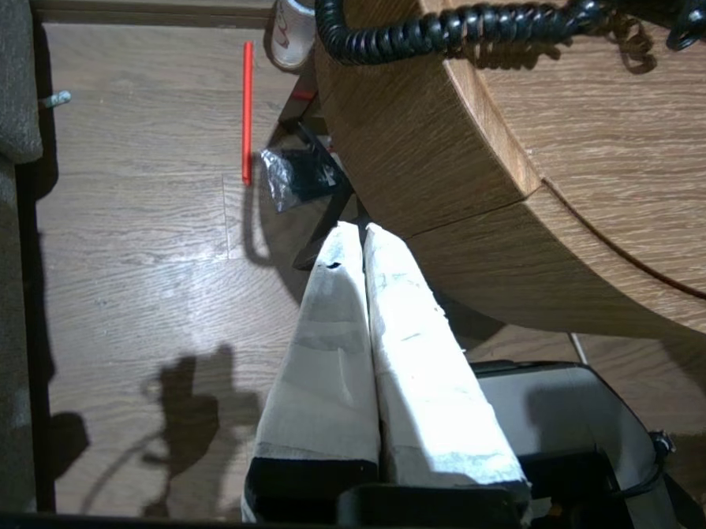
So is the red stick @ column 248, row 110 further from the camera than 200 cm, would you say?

Nope

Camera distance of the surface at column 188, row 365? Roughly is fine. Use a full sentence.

The estimated depth of the surface at column 188, row 365 from the camera is 76 cm.

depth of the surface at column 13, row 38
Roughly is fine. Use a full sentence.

The photo places the surface at column 13, row 38 at a depth of 52 cm.

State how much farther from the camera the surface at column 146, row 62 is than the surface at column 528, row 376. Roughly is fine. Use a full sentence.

Seen from the camera, the surface at column 146, row 62 lies further off than the surface at column 528, row 376 by about 15 cm.

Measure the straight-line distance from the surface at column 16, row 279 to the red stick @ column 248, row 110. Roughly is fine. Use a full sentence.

The 3D distance between the surface at column 16, row 279 and the red stick @ column 248, row 110 comes to 43 cm.

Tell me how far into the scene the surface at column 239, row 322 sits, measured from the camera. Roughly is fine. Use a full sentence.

In this image, the depth of the surface at column 239, row 322 is roughly 79 cm.

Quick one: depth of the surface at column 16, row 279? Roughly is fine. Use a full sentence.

From the look of it, the surface at column 16, row 279 is 57 cm from the camera.

